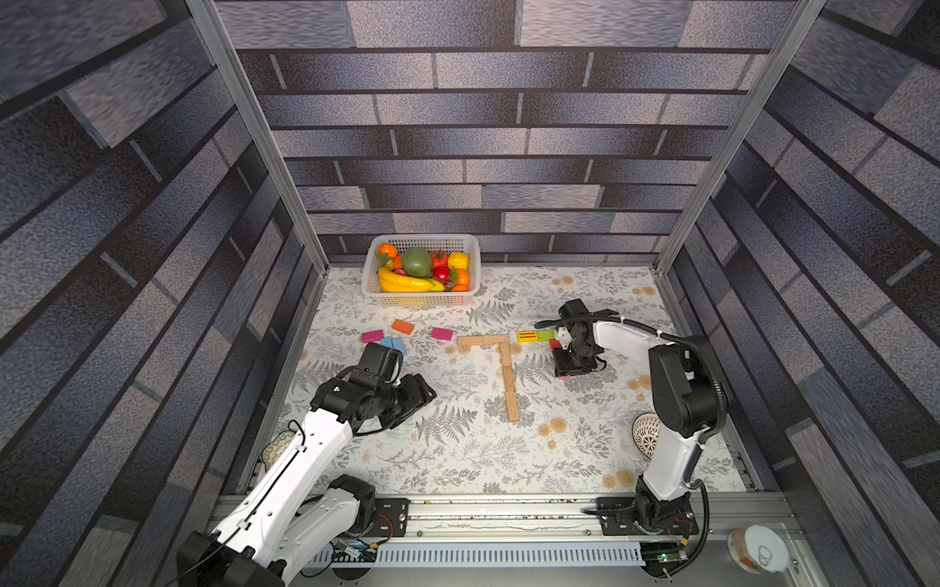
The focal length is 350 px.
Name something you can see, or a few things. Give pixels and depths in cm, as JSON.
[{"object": "wood block near blue", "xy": [506, 357], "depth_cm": 100.2}, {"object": "white lidded cup", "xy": [758, 549], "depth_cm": 67.5}, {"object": "orange block", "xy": [404, 327], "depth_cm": 107.3}, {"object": "aluminium base rail", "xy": [758, 533], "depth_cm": 69.1}, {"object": "magenta block", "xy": [435, 333], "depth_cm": 104.9}]
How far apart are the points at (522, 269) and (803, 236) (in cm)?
71.6
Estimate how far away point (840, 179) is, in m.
0.654
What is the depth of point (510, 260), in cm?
127.0
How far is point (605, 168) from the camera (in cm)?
100.9
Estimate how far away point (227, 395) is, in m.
0.801
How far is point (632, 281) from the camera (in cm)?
119.8
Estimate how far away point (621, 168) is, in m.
1.008
